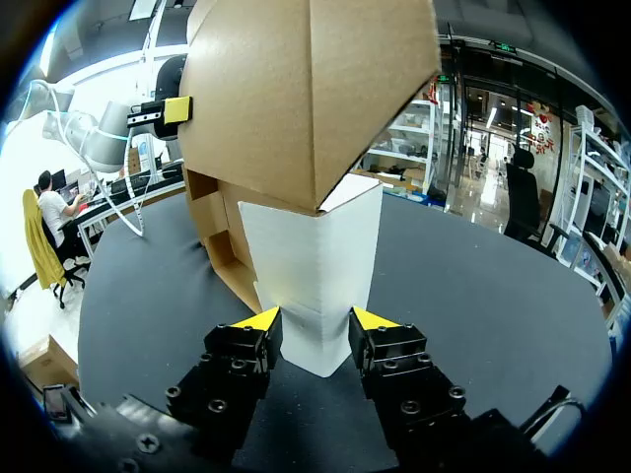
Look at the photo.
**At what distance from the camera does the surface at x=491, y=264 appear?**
9.6 in

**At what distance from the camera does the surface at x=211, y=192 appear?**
8.7 in

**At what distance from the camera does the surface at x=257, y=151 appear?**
3.1 in

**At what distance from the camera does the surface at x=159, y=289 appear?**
7.9 in

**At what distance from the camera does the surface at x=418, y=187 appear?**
92.7 in

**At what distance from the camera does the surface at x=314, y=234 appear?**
3.1 in

